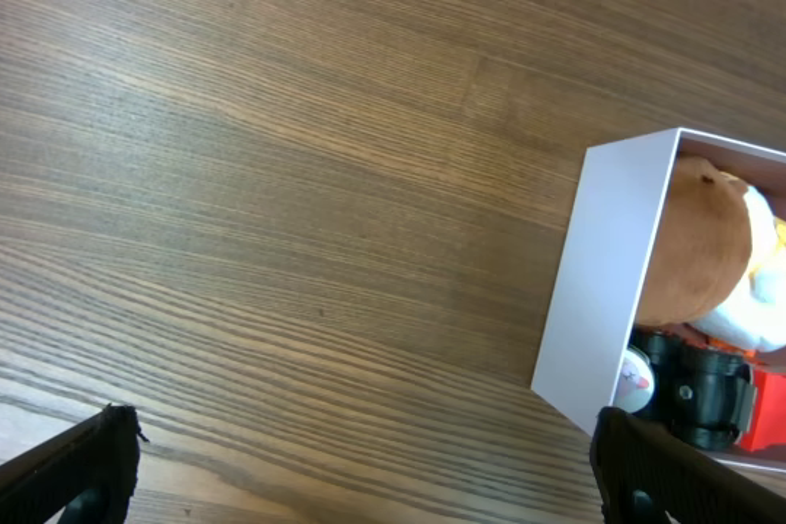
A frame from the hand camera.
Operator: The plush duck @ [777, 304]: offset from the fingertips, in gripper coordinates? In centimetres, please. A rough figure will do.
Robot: In the tool frame, the offset from the fingertips to the plush duck @ [777, 304] is 27 cm to the right, 9 cm down and 20 cm forward.
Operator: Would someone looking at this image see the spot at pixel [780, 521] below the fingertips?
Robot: Yes.
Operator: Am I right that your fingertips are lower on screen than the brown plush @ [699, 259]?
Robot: Yes.
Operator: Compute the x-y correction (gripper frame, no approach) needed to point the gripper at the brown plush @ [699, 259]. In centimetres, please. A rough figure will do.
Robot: Move 20 cm to the right and 5 cm down.
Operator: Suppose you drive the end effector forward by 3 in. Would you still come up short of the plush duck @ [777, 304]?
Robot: yes
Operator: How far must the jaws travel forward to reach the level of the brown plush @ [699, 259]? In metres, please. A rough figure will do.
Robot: I'd say 0.18 m.
